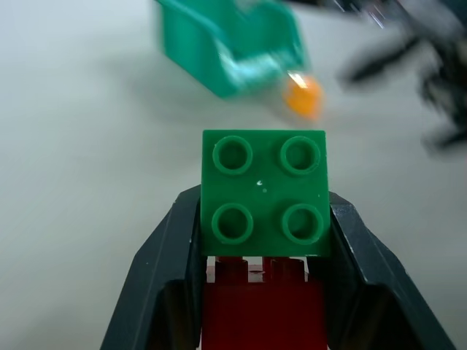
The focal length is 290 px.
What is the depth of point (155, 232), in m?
0.069
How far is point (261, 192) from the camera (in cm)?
7.3
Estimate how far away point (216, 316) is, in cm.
6.9
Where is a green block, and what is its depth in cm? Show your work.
Location: (265, 192)
Edge pixels: (201, 193), (327, 193)
Size in the image = 327 - 201 = 126 px
Actual size ≈ 3.2 cm
Depth = focal length × actual size / size in the image = 290 × 3.2 / 126 = 7.4 cm
